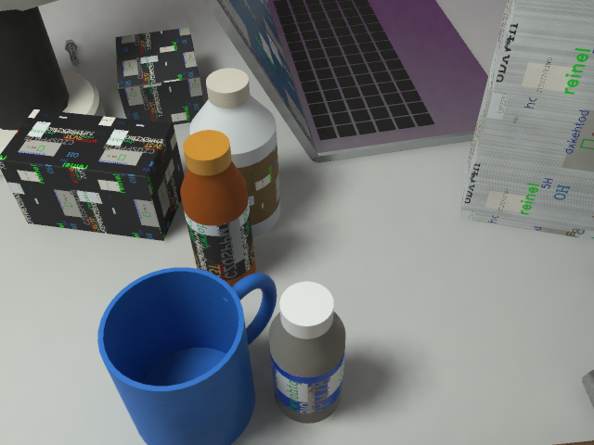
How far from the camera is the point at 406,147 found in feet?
1.900

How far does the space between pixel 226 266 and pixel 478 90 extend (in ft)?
1.092

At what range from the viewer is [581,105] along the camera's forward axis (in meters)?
0.419

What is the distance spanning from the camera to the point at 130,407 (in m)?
0.356

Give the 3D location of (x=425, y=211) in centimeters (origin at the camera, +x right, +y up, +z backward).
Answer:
(11.0, 0.9, -53.0)

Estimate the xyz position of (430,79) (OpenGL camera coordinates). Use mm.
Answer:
(137, 147, -639)

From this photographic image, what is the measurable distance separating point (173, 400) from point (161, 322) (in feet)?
0.278

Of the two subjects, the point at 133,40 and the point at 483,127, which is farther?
the point at 133,40

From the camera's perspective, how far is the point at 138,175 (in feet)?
1.508

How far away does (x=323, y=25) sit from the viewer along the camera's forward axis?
0.711m

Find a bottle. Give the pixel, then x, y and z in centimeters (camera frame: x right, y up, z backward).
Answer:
(307,353), at (0.6, -7.4, -34.8)

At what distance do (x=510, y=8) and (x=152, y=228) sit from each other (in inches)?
12.21

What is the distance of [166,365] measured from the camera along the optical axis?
0.431m

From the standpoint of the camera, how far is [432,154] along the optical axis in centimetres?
57.9

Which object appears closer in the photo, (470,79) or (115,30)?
(470,79)

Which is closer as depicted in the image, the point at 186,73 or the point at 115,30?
the point at 186,73

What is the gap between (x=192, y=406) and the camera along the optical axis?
1.115ft

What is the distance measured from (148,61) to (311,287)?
349 mm
